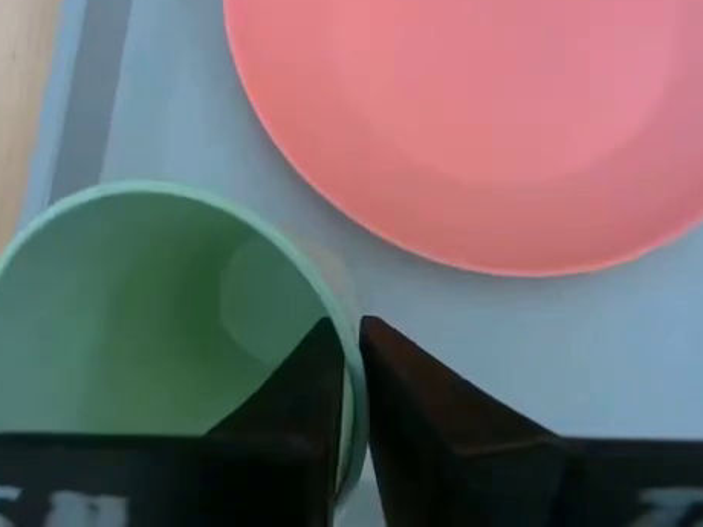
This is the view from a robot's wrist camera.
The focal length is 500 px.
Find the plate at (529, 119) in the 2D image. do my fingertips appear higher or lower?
Lower
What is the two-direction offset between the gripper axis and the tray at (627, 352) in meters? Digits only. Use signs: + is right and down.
[+0.136, +0.060]
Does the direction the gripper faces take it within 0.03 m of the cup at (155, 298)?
Nope
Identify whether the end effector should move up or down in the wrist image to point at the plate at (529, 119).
up
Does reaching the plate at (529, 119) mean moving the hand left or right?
right
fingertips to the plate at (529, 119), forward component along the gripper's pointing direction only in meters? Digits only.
0.143
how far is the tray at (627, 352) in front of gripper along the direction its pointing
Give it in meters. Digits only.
0.097
